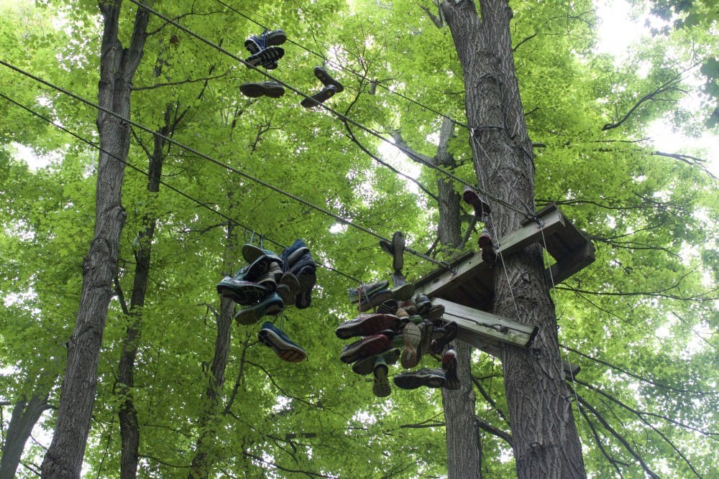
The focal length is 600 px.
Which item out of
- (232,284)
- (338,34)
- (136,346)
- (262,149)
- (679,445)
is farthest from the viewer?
(679,445)

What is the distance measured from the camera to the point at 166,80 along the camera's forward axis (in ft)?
24.2

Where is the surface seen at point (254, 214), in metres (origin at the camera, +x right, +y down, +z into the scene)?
(-1.24, -0.30, 7.12)

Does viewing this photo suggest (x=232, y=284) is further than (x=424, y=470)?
No

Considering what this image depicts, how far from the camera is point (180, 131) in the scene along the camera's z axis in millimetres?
8188

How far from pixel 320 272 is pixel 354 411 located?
6.10ft

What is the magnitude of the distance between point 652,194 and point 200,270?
22.1 feet

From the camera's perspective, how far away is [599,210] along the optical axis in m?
8.31

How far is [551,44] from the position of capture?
31.9 feet

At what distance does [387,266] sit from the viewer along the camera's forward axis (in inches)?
310

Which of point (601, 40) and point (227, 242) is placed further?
point (601, 40)

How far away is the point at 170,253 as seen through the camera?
762 centimetres

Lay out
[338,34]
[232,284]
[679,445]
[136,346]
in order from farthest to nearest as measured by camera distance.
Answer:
[679,445]
[338,34]
[136,346]
[232,284]

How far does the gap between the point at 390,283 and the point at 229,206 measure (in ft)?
7.64

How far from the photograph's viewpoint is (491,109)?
5.69 metres

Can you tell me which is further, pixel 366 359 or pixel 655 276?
pixel 655 276

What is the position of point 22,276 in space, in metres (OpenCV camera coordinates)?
(-4.32, 0.47, 7.73)

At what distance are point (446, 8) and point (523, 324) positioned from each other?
3.87 m

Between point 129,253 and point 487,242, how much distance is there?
4.89 m

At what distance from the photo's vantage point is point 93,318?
4.75 meters

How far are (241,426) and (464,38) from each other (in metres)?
4.85

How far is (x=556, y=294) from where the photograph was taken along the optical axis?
8.91 metres

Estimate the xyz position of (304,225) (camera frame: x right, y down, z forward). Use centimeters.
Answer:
(-68, -18, 750)
